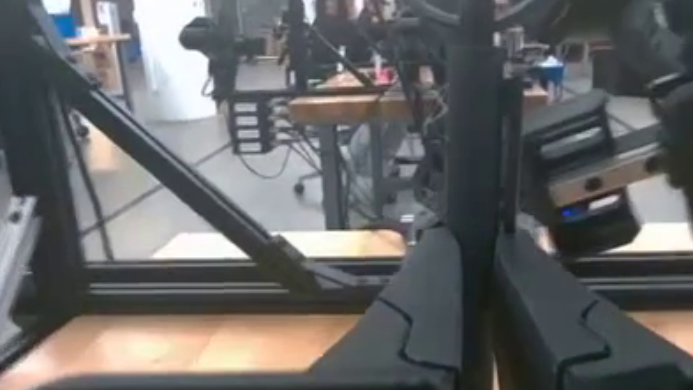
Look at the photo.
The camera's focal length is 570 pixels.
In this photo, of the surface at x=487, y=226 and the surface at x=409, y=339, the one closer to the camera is the surface at x=409, y=339.
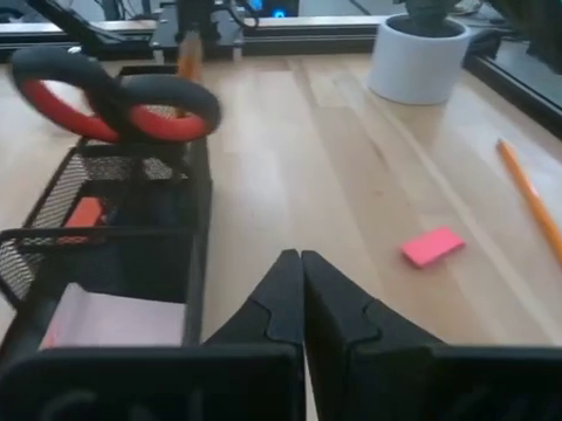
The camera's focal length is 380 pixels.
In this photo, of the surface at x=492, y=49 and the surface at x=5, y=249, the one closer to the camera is the surface at x=5, y=249.
